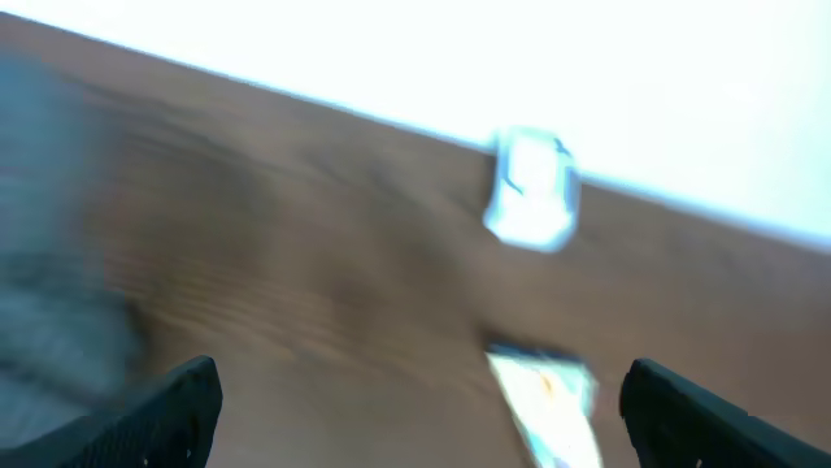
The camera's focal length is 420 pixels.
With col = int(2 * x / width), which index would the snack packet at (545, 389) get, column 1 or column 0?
column 1
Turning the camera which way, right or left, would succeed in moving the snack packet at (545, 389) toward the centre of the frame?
right
